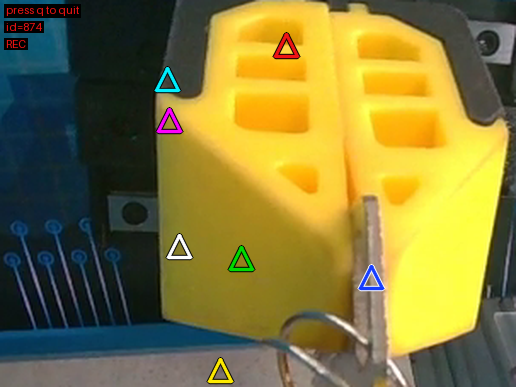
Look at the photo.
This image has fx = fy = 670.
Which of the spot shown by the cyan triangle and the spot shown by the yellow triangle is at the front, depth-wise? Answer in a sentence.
Of the spot shown by the cyan triangle and the spot shown by the yellow triangle, the camera is closer to the spot shown by the cyan triangle.
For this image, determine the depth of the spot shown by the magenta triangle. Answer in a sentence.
The z-distance from the camera to the spot shown by the magenta triangle is 9 cm.
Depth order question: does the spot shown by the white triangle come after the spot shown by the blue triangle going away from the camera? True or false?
True
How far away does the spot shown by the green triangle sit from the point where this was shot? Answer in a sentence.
Relative to the camera, the spot shown by the green triangle sits at a depth of 9 cm.
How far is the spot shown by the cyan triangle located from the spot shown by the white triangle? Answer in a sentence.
The spot shown by the cyan triangle and the spot shown by the white triangle sit about 2 cm from each other.
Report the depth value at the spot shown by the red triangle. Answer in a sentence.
Seen from the camera, the spot shown by the red triangle lies at a depth of 11 cm.
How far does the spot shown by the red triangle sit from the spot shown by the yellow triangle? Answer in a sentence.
The spot shown by the yellow triangle and the spot shown by the red triangle sit about 63 cm from each other.
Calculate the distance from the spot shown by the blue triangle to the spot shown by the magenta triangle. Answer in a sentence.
The distance separating the spot shown by the blue triangle and the spot shown by the magenta triangle is roughly 4 cm.
